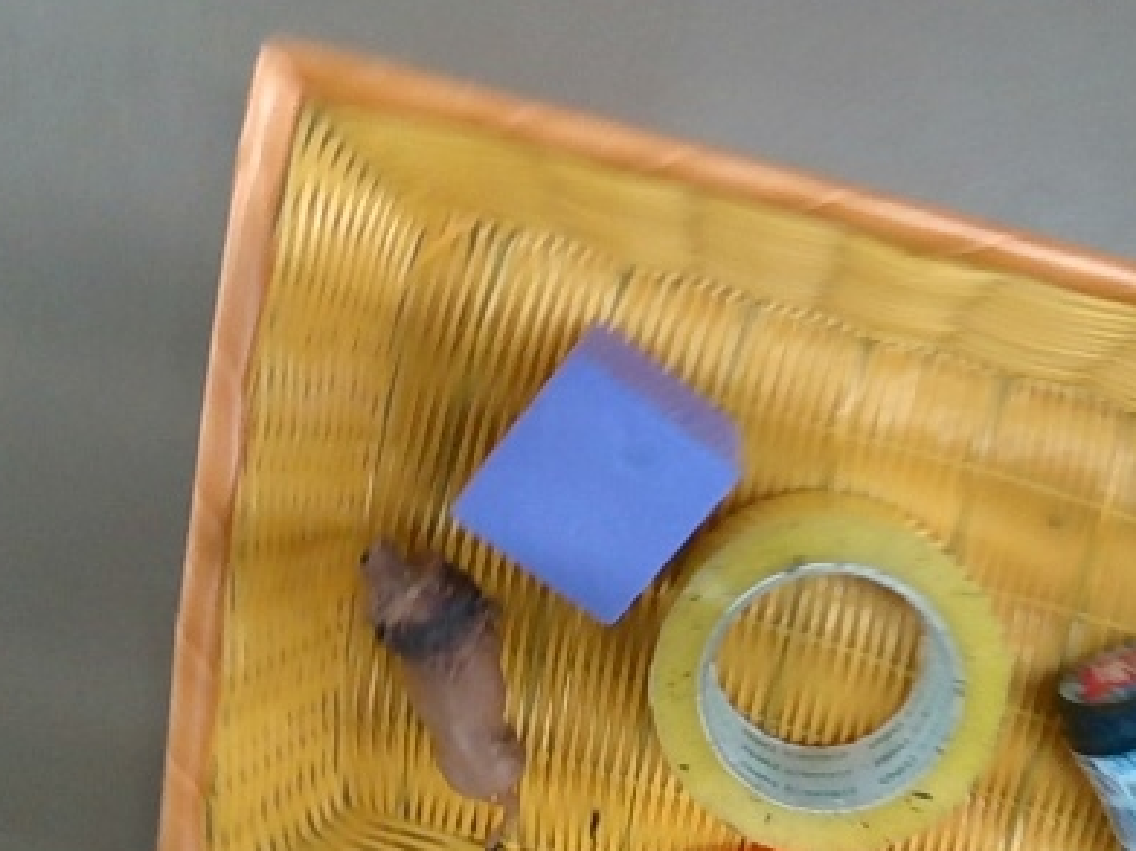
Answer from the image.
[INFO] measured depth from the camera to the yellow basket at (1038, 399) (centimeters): 37.3
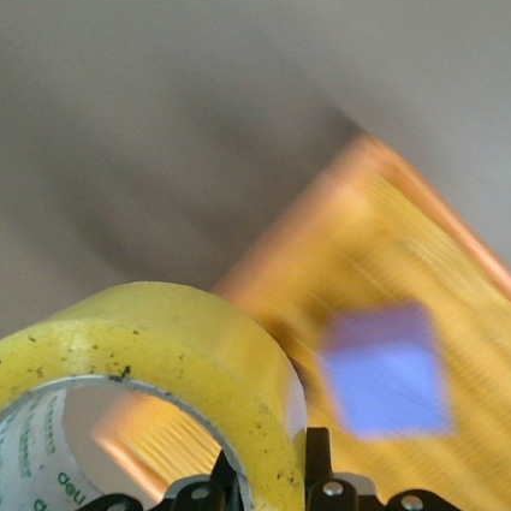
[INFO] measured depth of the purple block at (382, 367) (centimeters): 27.2
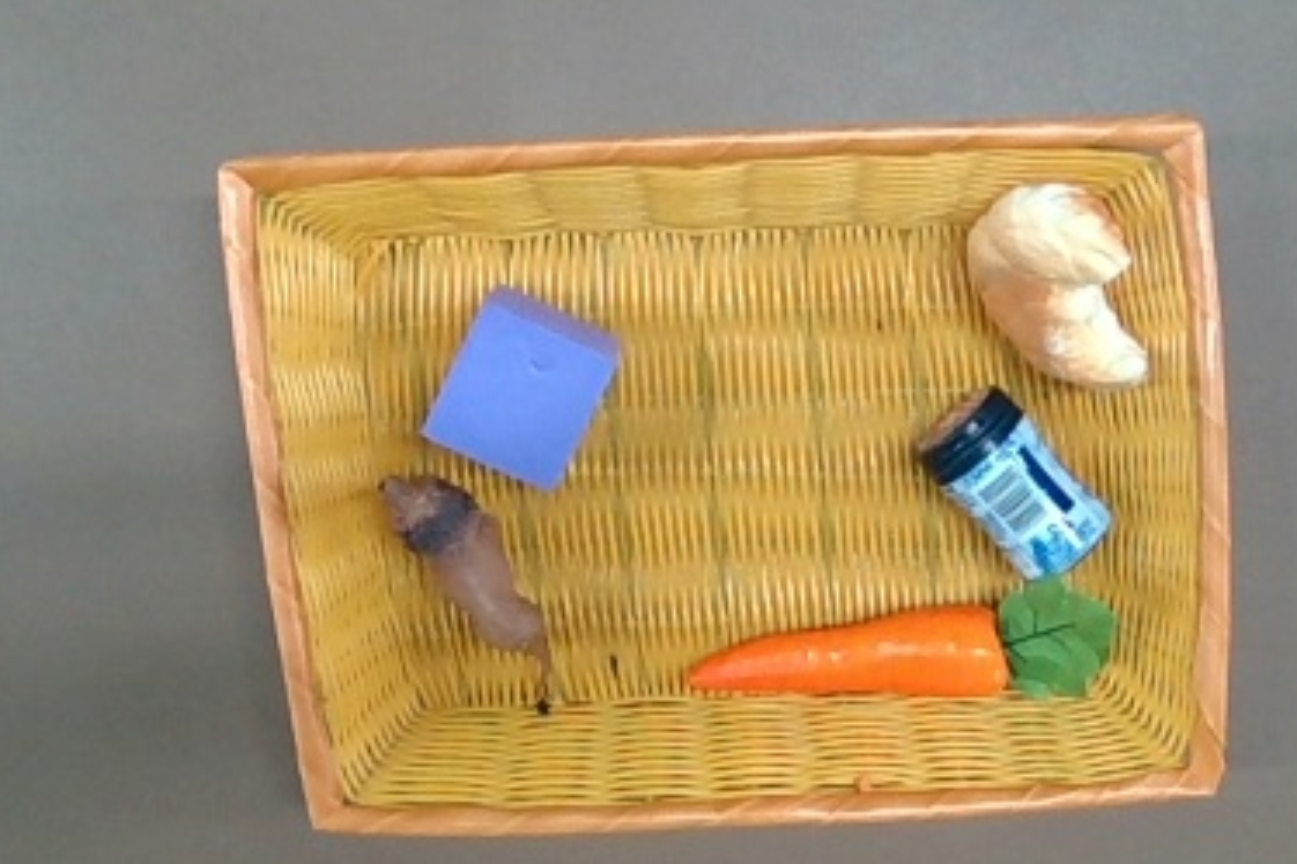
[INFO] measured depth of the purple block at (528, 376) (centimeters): 54.1
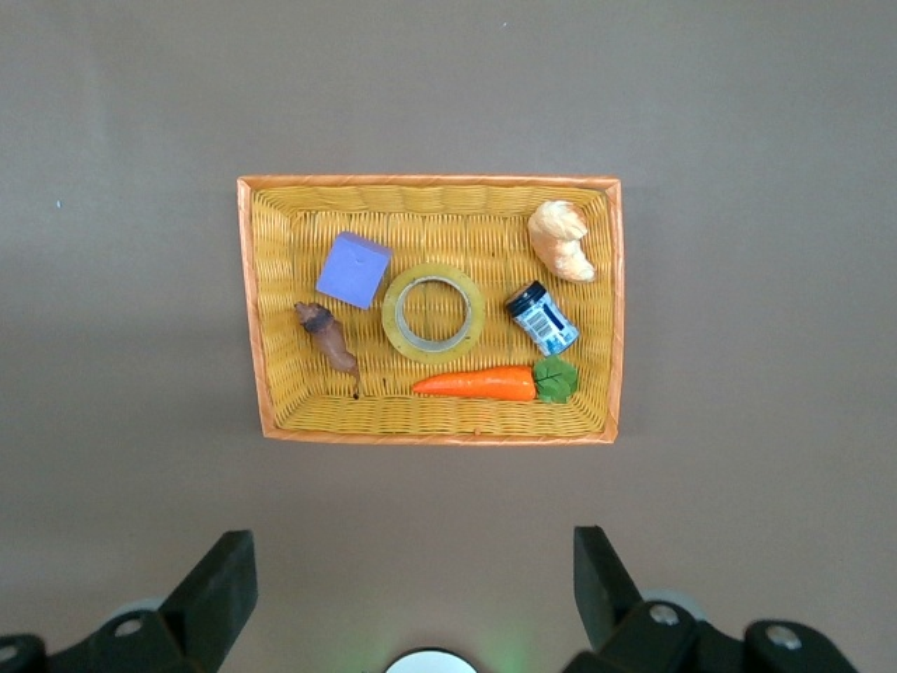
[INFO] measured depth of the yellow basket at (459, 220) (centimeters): 61.4
